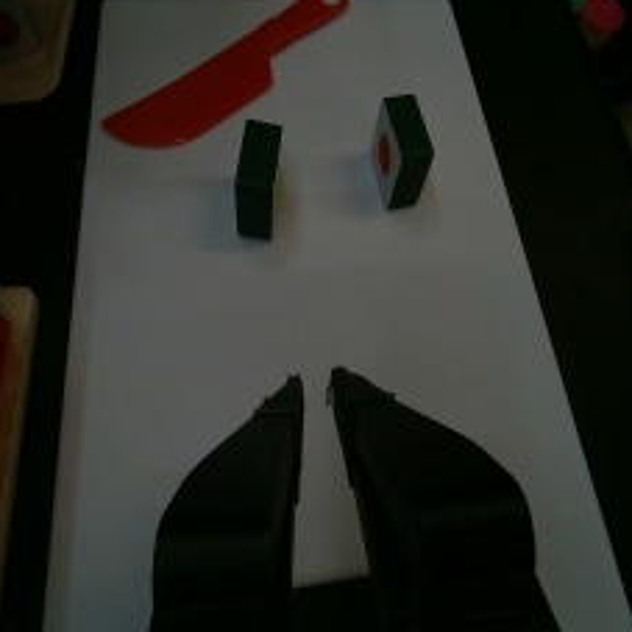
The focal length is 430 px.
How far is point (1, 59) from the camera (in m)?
0.254
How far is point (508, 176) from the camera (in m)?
0.259
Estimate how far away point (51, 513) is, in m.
0.179
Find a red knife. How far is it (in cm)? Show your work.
Pixel: (201, 98)
Endpoints: (129, 141), (347, 6)
Size in pixels = √((347 - 129)² + (141 - 6)²) = 256 px
True size ≈ 16.2 cm
Depth = focal length × true size / size in pixels = 430 × 16.2 / 256 = 27.2 cm
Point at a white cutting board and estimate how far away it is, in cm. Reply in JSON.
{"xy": [185, 327], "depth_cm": 21.1}
